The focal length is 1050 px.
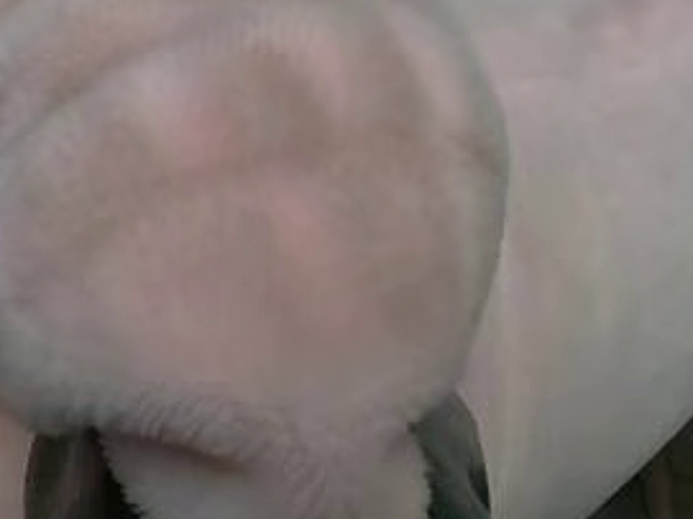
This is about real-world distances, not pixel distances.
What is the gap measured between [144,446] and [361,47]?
1.17 inches

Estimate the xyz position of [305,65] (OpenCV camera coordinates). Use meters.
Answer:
(-0.003, -0.012, 0.066)

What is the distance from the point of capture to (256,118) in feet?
0.207

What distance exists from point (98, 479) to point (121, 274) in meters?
0.012

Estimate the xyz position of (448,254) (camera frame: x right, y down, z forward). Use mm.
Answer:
(6, 0, 66)

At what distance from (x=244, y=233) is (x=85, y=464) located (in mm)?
16

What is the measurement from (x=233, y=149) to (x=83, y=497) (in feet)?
0.072

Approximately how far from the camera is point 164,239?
0.195 ft

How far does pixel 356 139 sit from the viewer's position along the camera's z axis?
6.5cm

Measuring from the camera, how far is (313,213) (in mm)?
62

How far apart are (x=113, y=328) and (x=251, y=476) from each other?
0.037 ft

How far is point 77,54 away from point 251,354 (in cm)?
2.4

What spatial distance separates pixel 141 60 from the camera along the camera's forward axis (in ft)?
0.212

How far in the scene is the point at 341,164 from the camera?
64mm

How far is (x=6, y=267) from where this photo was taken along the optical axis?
60 millimetres

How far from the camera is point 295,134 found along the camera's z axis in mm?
64

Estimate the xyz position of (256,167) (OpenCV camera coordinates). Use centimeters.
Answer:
(-0.5, -0.5, 6.2)

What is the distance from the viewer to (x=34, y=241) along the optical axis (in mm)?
60
